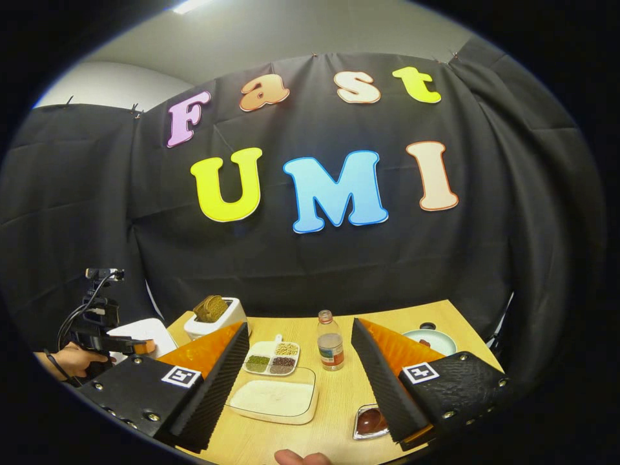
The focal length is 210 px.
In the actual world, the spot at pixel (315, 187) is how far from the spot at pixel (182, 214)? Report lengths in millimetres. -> They're about 578 mm apart.
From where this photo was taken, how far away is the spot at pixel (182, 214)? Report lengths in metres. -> It's roughly 0.772 m from the lens.
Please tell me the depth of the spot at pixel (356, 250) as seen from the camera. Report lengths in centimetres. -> The depth is 73.0 cm.
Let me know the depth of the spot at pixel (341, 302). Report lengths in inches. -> Around 30.0 in.
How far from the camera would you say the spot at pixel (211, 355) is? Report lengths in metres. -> Depth: 0.084 m.
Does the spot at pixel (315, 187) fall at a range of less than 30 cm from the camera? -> No
